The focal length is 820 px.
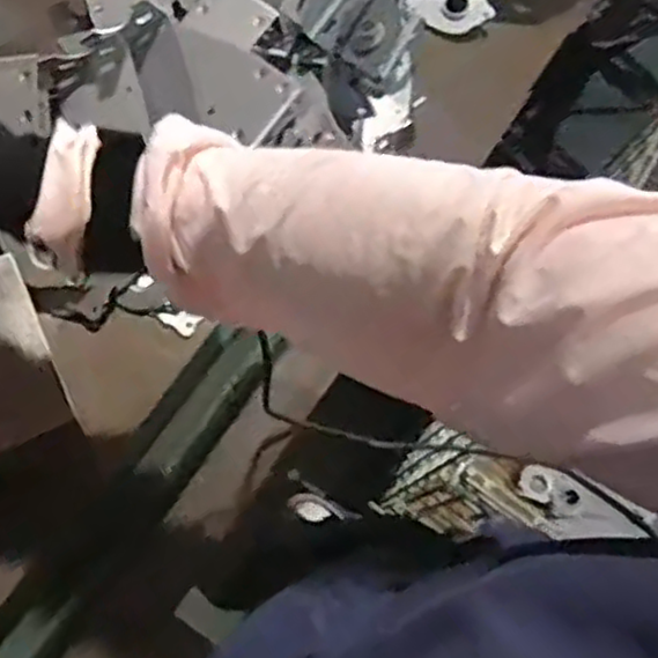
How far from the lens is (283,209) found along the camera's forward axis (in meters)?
0.337

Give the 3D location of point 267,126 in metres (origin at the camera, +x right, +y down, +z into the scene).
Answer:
(-0.046, -0.147, 0.576)

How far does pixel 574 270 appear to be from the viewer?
0.304m

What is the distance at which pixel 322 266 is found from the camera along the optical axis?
0.345 meters

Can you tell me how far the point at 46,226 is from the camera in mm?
340

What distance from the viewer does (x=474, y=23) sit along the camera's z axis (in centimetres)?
78.7

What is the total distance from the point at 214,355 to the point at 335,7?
0.289 m

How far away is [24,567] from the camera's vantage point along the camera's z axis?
21.57 inches

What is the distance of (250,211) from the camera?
34.1 cm

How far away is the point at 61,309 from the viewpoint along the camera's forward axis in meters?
0.555

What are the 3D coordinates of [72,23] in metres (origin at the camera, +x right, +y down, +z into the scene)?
(-0.225, -0.268, 0.666)

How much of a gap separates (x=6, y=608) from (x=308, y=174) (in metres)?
0.379

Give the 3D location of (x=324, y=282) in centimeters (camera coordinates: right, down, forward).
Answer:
(-0.4, -2.1, 35.2)

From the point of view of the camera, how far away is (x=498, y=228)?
1.069 feet

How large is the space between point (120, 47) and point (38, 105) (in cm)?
7.3
